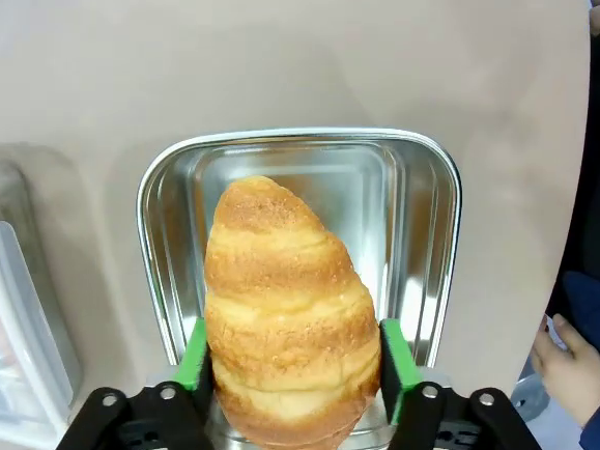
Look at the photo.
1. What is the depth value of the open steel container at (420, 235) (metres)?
0.174 metres
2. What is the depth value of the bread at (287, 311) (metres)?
0.105 metres
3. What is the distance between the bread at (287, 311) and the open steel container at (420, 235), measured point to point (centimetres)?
9.4 centimetres
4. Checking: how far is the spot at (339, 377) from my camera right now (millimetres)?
105 millimetres
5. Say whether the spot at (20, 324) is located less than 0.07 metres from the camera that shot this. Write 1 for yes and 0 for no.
0
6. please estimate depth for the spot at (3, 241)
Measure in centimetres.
14.0 centimetres
